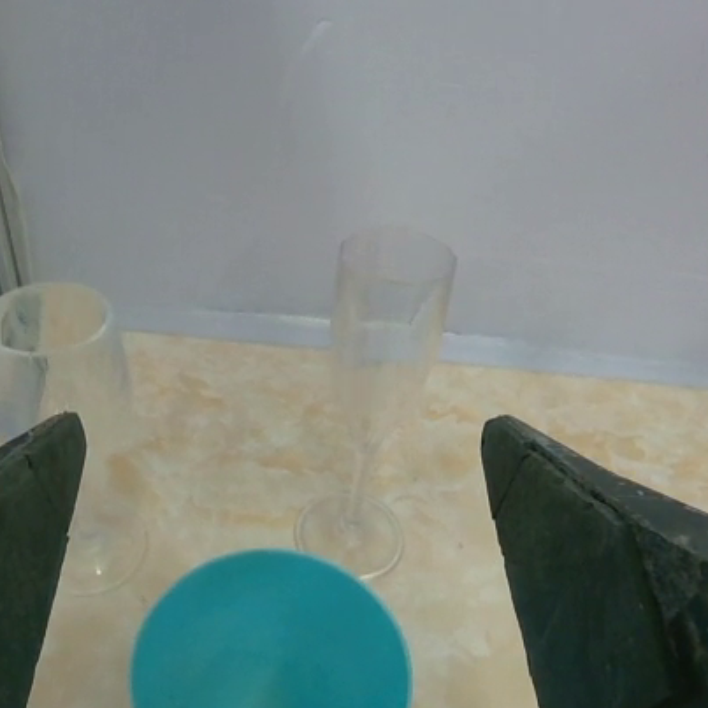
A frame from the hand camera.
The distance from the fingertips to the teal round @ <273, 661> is 0.14 m.
